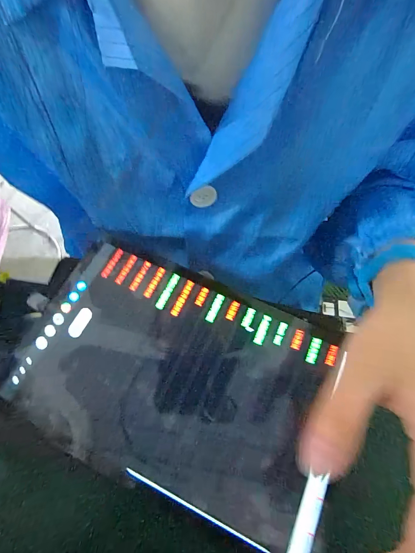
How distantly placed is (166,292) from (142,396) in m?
0.08

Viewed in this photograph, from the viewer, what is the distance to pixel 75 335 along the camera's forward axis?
214 mm

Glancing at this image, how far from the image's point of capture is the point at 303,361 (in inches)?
7.96

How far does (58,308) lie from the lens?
22.2cm

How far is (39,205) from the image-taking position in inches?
42.93

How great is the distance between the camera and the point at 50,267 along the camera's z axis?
111.4cm

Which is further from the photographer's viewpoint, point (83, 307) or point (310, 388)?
point (83, 307)

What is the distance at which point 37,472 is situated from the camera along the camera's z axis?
0.624ft

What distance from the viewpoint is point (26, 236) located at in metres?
1.09

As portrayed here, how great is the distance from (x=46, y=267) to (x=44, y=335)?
3.399 feet

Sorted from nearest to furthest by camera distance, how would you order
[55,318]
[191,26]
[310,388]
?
[191,26] → [310,388] → [55,318]

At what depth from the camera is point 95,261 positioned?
0.779ft

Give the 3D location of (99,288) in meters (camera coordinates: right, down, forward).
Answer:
(-0.087, 0.010, 0.226)

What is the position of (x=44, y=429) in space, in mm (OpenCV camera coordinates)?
(-112, 106, 194)

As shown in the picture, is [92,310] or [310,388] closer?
[310,388]

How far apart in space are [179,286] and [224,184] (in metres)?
0.09

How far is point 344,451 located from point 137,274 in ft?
0.60

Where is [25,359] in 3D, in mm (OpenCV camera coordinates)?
(-133, 61, 207)

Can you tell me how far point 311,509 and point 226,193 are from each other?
214 millimetres

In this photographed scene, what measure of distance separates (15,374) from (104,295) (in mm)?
82

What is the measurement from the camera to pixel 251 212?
0.695 feet

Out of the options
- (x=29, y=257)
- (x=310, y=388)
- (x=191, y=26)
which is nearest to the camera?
(x=191, y=26)

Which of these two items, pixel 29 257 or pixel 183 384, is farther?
pixel 29 257
